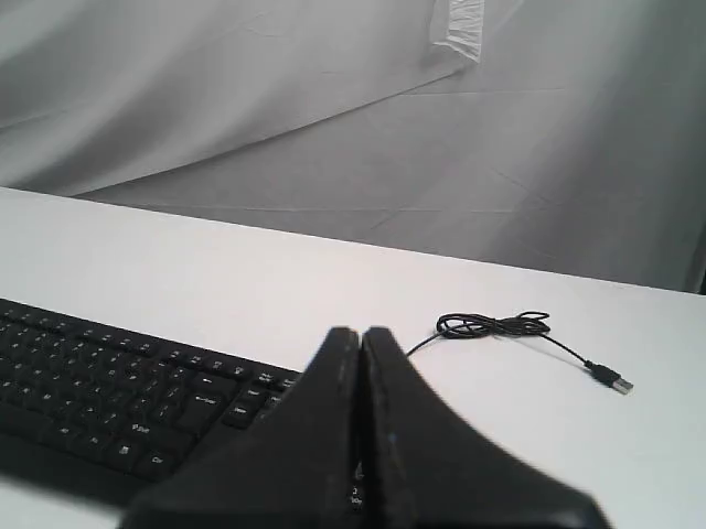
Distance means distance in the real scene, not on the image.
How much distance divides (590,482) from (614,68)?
847 millimetres

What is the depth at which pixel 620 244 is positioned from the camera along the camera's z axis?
3.698ft

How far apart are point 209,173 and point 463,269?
2.502 feet

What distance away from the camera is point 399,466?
0.063 metres

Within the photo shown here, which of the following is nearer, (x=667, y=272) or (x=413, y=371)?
(x=413, y=371)

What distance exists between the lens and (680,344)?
54.0 cm

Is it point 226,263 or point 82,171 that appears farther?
point 82,171

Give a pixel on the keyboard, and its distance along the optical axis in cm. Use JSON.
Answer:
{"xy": [110, 386], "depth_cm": 40.5}

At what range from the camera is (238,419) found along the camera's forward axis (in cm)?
37.9

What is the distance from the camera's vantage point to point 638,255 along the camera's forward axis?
1131mm

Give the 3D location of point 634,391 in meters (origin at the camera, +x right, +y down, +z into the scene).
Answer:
(0.241, 0.127, 0.467)

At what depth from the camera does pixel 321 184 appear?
1212mm

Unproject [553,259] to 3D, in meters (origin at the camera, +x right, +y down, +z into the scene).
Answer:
(0.432, 0.037, 1.172)

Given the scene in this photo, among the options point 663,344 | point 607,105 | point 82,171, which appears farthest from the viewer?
point 82,171

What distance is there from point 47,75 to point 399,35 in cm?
74.8

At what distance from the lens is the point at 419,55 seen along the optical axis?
3.474 ft

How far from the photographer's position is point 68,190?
129.2 centimetres

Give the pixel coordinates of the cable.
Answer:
(496, 326)

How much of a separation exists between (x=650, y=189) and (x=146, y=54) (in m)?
1.043
